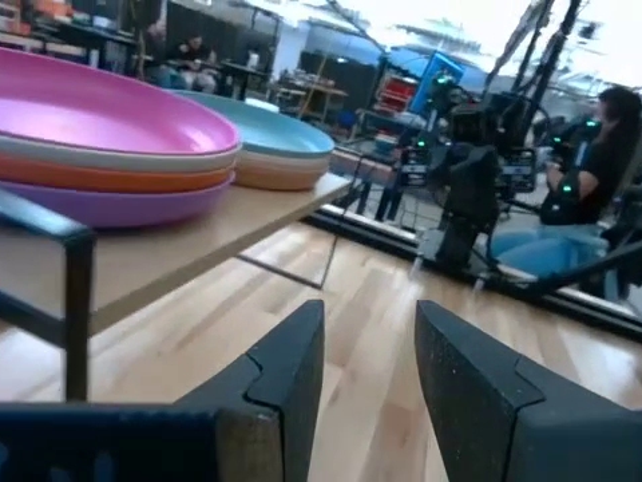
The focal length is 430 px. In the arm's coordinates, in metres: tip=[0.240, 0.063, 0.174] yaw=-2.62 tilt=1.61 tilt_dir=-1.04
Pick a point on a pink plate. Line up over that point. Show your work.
Pink plate: pixel (2, 91)
Going straight down, the gripper lands: below the picture
Gap right in the picture ≈ -0.233 m
Gap up in the picture ≈ 0.191 m
Picture right, in the arm's axes = (cos(yaw), sin(yaw)) = (cos(-2.62), sin(-2.62)) = (-0.867, -0.498)
Picture up, in the arm's axes = (-sin(yaw), cos(yaw)) = (0.498, -0.867)
Move = gap right * picture right + gap up * picture up = -0.233 * (-0.867, -0.498) + 0.191 * (0.498, -0.867) = (0.297, -0.050) m
New position = tip + move = (0.240, 0.063) + (0.297, -0.050) = (0.537, 0.013) m
Length of the move = sqrt(0.297^2 + (-0.050)^2) = 0.301 m
Lined up before the move (within 0.02 m)? 0.301 >= 0.02, so no
